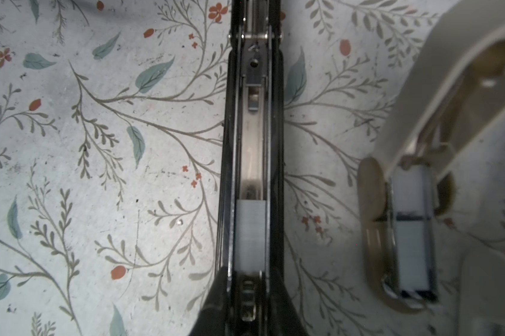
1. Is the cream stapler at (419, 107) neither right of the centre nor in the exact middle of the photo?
no
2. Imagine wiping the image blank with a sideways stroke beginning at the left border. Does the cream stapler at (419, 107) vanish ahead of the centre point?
no
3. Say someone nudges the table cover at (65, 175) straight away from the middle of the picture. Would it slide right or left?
left
